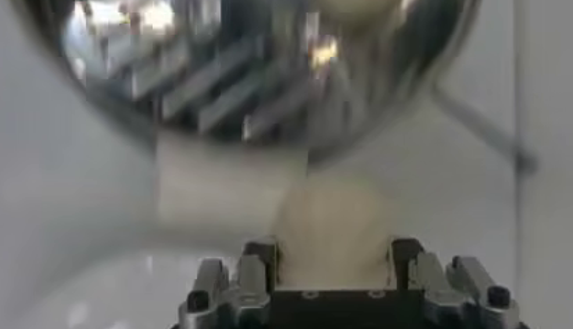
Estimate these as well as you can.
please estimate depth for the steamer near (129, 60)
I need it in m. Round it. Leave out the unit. 0.32
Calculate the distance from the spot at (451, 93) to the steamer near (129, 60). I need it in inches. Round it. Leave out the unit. 13
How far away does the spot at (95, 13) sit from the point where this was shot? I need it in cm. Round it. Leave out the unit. 31
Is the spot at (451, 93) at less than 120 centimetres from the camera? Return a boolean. True
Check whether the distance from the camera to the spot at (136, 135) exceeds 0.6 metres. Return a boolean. False
